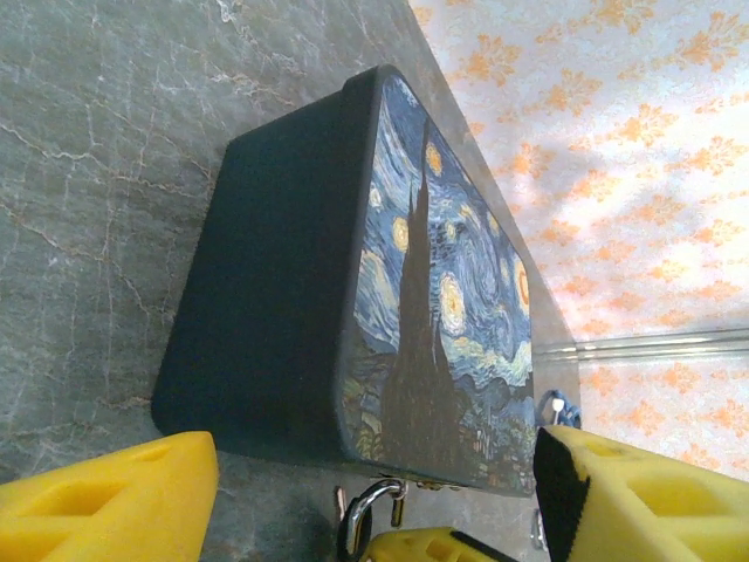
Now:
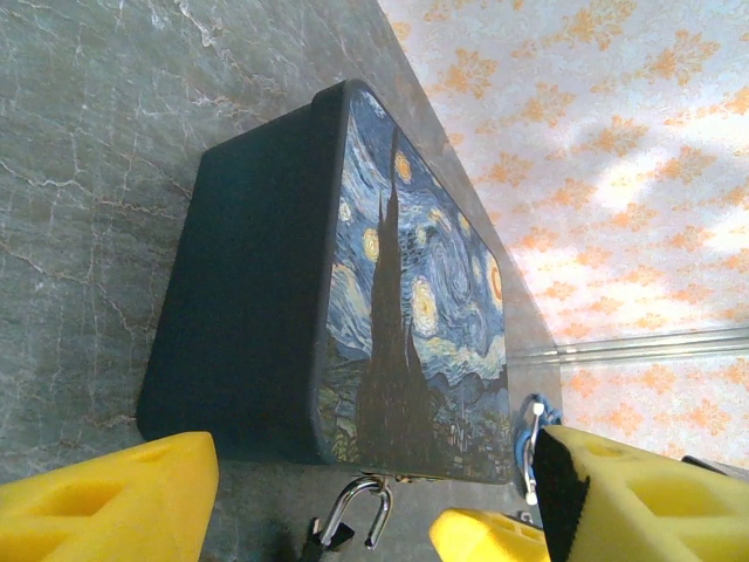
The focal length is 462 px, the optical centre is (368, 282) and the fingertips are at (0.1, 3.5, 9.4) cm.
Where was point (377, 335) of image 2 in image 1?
[405, 329]
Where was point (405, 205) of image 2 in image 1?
[435, 198]
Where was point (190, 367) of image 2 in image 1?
[207, 348]
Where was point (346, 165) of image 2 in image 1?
[378, 151]
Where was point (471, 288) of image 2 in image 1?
[498, 290]
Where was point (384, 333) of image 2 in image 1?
[412, 327]
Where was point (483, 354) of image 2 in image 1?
[510, 359]
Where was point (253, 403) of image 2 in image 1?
[273, 392]
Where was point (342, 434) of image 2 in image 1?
[367, 429]
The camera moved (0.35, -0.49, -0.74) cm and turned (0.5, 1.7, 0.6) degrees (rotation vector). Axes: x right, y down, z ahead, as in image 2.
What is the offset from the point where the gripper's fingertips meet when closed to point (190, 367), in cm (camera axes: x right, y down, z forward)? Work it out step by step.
Match in image 1: (207, 348)
Lens distortion: small
Corrected for the turn = (207, 348) rotated by (-0.5, -1.7, -0.6) degrees = (192, 355)
Disparity in y = 355 - 367 = -12 px
Pixels from centre = 355 - 282 = 73 px
Depth = (focal length · move down - pixels from centre · move ahead) / disparity = (462 · (-0.49) - 73 · (-0.74)) / (-12) = (-226.38 - (-54.02)) / (-12) = -172.36 / (-12) = 14.4 cm
Right of the camera = (x - centre x) · depth / focal length = (190 - 368) · 14.4 / 462 = -5.5 cm
Down from the camera = (y - centre y) · depth / focal length = (367 - 282) · 14.4 / 462 = 2.6 cm
From the fingertips = (right, down, depth) - fingertips = (-5.5, 2.6, 14.4) - (0.1, 3.5, 9.4) = (-5.6, -0.9, 5.0) cm
Is that point where the fingertips would close? no
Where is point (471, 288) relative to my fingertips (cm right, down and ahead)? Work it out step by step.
Match in image 1: (498, 290)
Lens distortion: too large to triangulate
Depth ≈ 22.8 cm
Right of the camera = (x - centre x) · depth / focal length = (471 - 368) · 22.8 / 462 = 5.1 cm
Down from the camera = (y - centre y) · depth / focal length = (288 - 282) · 22.8 / 462 = 0.3 cm
From the fingertips = (right, down, depth) - fingertips = (5.1, 0.3, 22.8) - (0.1, 3.5, 9.4) = (5.0, -3.2, 13.4) cm
Is that point where the fingertips would close? no
